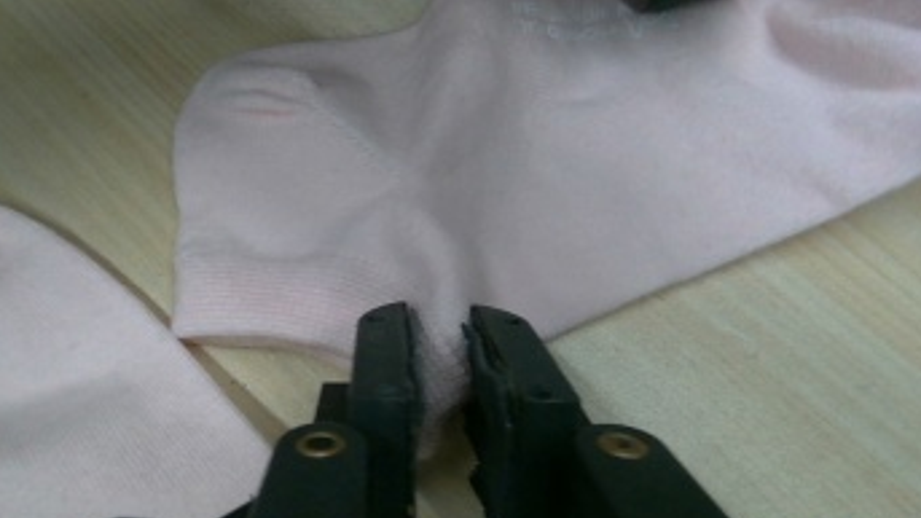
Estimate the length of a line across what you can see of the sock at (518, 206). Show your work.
Physical span ≈ 14.1 cm
Opposite edges: (181, 206), (849, 206)
Apparent span = 849 - 181 = 668 px
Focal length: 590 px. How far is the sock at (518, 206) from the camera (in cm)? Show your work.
Distance from the camera = focal length · physical span / apparent span = 590 · 14.1 / 668 = 12.5 cm
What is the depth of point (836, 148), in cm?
12.4
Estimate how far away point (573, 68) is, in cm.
13.2
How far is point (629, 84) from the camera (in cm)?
13.1
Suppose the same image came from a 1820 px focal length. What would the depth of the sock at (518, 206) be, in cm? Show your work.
Distance from the camera = focal length · physical span / apparent span = 1820 · 14.1 / 668 = 38.4 cm
